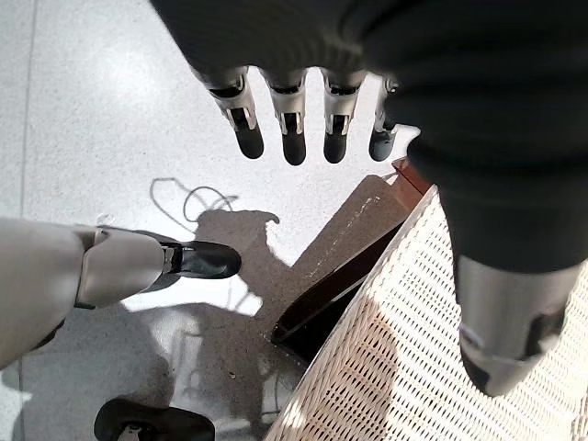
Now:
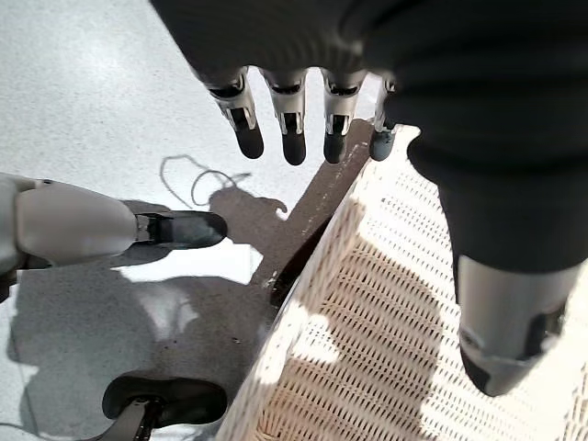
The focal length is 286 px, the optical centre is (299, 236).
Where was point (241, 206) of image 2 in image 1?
[255, 243]
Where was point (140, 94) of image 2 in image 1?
[179, 133]
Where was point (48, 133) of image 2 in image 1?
[90, 158]
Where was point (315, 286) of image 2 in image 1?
[337, 353]
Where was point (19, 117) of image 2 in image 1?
[66, 140]
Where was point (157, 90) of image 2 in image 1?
[195, 132]
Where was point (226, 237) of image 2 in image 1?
[239, 271]
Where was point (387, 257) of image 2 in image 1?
[395, 324]
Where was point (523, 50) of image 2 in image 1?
on the gripper
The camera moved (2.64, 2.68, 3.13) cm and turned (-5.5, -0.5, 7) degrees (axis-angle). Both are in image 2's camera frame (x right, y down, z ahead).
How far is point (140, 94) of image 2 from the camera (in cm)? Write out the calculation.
Match in image 1: (179, 133)
Lens distortion: small
Corrected for the turn = (179, 133) rotated by (5.5, 0.5, -7) degrees = (164, 117)
Disparity in x = 164 - 140 = 24 px
Pixels from centre = 164 - 299 = -135 px
Depth = (focal length * move right - pixels from centre * move ahead) / disparity = (286 * 2.64 - (-135) * 3.13) / 24 = (755.04 - (-422.55)) / 24 = 1177.59 / 24 = 49.1 cm
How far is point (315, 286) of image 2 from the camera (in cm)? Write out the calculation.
Match in image 1: (337, 353)
Lens distortion: small
Corrected for the turn = (337, 353) rotated by (5.5, 0.5, -7) degrees = (350, 317)
Disparity in x = 350 - 315 = 35 px
Pixels from centre = 350 - 299 = 51 px
Depth = (focal length * move right - pixels from centre * move ahead) / disparity = (286 * 2.64 - 51 * 3.13) / 35 = (755.04 - 159.63) / 35 = 595.41 / 35 = 17.0 cm
